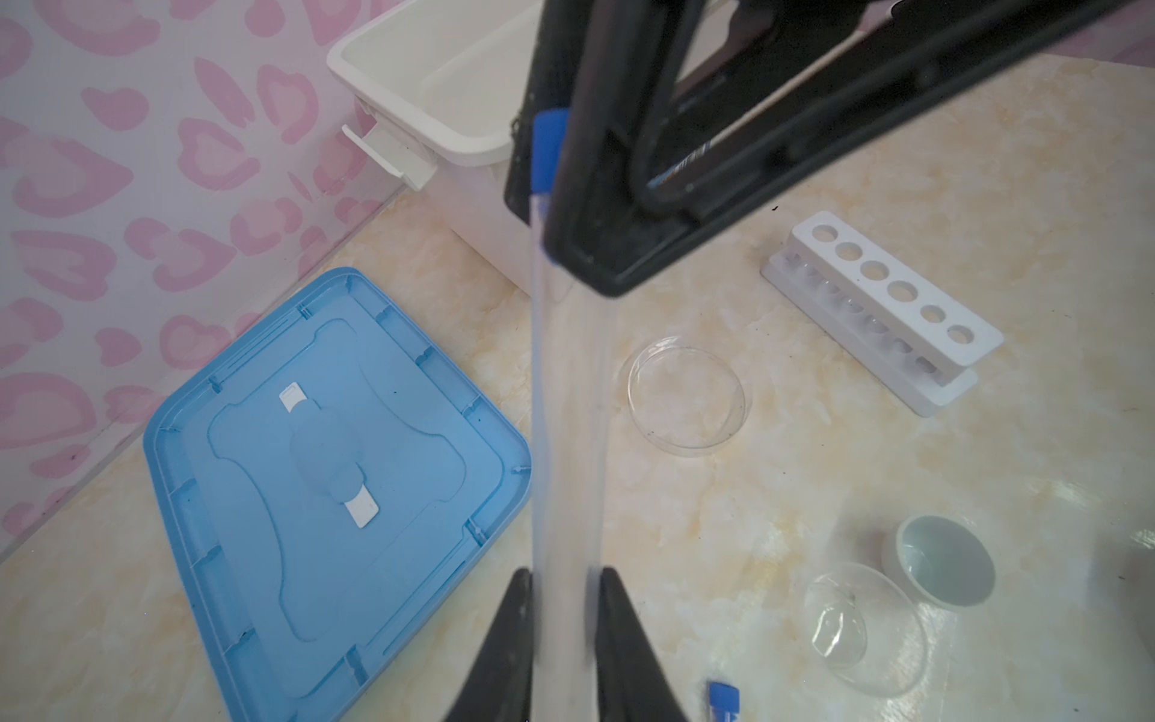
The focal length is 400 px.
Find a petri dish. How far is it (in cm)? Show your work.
Position in the image: (683, 389)
Edges: (642, 349), (723, 443)
Size in the image = √((723 − 642)² + (443 − 349)²) = 124 px
True size ≈ 9.4 cm
Distance from the camera = focal length × true size ÷ size in the image = 400 × 9.4 ÷ 124 = 30.3 cm
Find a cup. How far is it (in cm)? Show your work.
Position in the image: (936, 560)
Edges: (909, 596), (971, 532)
Size in the image = √((971 − 909)² + (596 − 532)²) = 89 px
True size ≈ 4.7 cm
Distance from the camera = focal length × true size ÷ size in the image = 400 × 4.7 ÷ 89 = 21.1 cm
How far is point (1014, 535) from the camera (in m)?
0.241
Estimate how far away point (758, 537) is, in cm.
26.4
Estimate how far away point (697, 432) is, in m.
0.304
